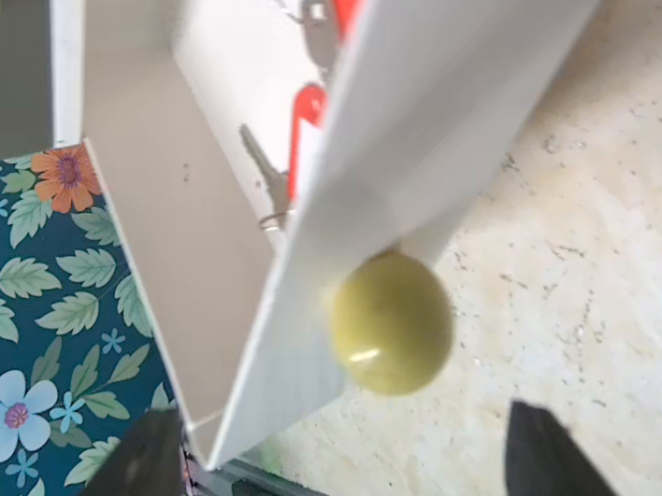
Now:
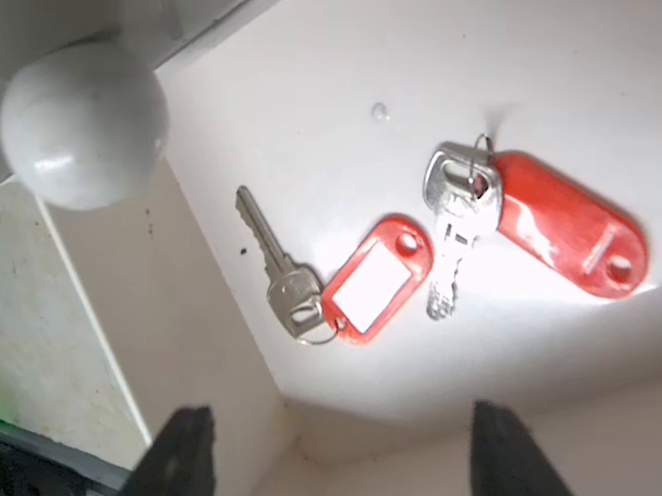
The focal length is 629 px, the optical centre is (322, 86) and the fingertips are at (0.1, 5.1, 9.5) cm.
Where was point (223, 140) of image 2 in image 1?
[223, 83]
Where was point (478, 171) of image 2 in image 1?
[325, 7]
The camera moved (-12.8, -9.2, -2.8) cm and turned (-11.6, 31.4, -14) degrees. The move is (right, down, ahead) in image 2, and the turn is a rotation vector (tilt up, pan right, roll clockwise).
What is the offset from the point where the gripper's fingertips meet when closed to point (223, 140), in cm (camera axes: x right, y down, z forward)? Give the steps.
In image 1: (223, 83)
Lens distortion: small
With the camera's turn undone = (223, 83) rotated by (11.6, -31.4, 14) degrees = (-195, -154)
Shift in x = -195 − 223 = -418 px
Pixels from centre = -195 − 322 = -517 px
Depth = (focal length × move right − pixels from centre × move ahead) ÷ shift = (629 × (-12.8) − (-517) × (-2.8)) ÷ (-418) = (-8051.2 − 1447.6) ÷ (-418) = -9498.8 ÷ (-418) = 22.7 cm
Right of the camera ≈ -3.6 cm
Down from the camera ≈ 1.8 cm
Offset = (right, down, depth) − fingertips = (-3.6, 1.8, 22.7) − (0.1, 5.1, 9.5) = (-3.7, -3.3, 13.2) cm
Between the fingers? no
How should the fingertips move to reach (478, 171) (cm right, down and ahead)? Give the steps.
In image 1: (325, 7)
Lens distortion: small
With the camera's turn undone = (325, 7) rotated by (11.6, -31.4, 14) degrees = (-22, -199)
Shift in x = -22 − 478 = -500 px
Pixels from centre = -22 − 322 = -344 px
Depth = (focal length × move right − pixels from centre × move ahead) ÷ shift = (629 × (-12.8) − (-344) × (-2.8)) ÷ (-500) = (-8051.2 − 963.2) ÷ (-500) = -9014.4 ÷ (-500) = 18.0 cm
Right of the camera = (x − centre x) × depth ÷ focal length = (478 − 322) × 18.0 ÷ 629 = 4.5 cm
Down from the camera = (y − centre y) × depth ÷ focal length = (171 − 86) × 18.0 ÷ 629 = 2.4 cm
Offset = (right, down, depth) − fingertips = (4.5, 2.4, 18.0) − (0.1, 5.1, 9.5) = (4.4, -2.7, 8.5) cm
Between the fingers? no
